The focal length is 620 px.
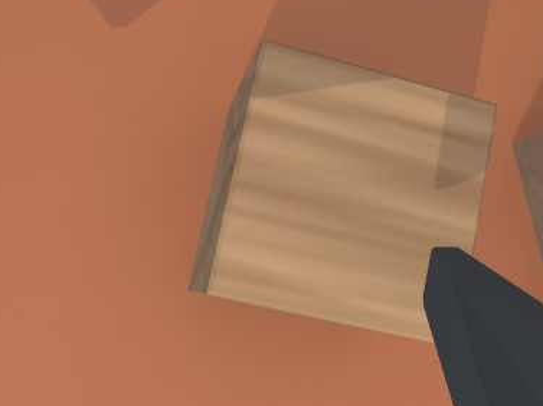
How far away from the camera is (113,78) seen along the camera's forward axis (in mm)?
167

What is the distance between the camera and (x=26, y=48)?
163 millimetres

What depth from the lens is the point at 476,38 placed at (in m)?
0.19

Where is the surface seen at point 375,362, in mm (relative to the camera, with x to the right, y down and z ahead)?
(28, 44, 171)

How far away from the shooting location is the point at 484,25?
0.19m

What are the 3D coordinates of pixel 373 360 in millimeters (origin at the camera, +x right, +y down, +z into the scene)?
(28, 43, 171)

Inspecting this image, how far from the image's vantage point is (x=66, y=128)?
162 millimetres

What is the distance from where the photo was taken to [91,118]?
0.16 meters

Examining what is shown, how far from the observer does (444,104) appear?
129 mm

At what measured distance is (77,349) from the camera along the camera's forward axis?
15.6 centimetres
